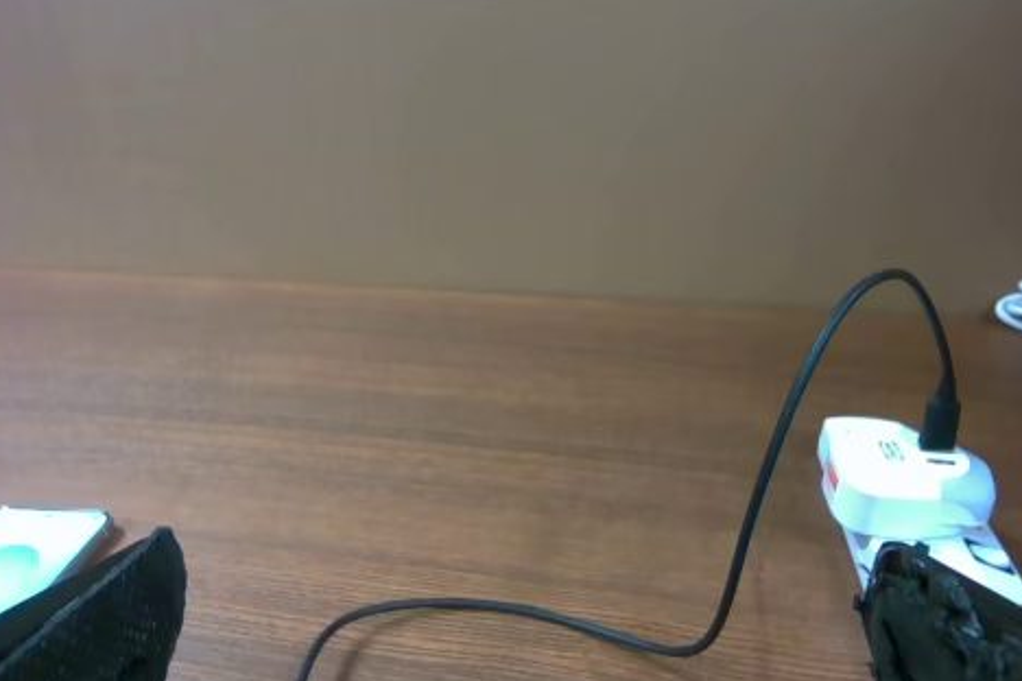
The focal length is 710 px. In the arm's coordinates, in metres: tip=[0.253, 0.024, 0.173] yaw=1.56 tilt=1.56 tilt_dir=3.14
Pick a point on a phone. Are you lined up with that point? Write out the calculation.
Phone: pixel (25, 546)
Spot straight below the gripper: below the picture
Error right in the picture ~ -0.248 m
Error up in the picture ~ 0.190 m
Picture right, in the arm's axes = (cos(yaw), sin(yaw)) = (cos(1.56), sin(1.56)) = (0.011, 1.000)
Picture up, in the arm's axes = (-sin(yaw), cos(yaw)) = (-1.000, 0.011)
Move = error right * picture right + error up * picture up = -0.248 * (0.011, 1.000) + 0.190 * (-1.000, 0.011) = (-0.193, -0.246) m
Target = tip + move = (0.253, 0.024) + (-0.193, -0.246) = (0.060, -0.222) m
Distance to move = sqrt((-0.193)**2 + (-0.246)**2) = 0.313 m
Lined up (within 0.02 m)? 0.313 >= 0.02, so no
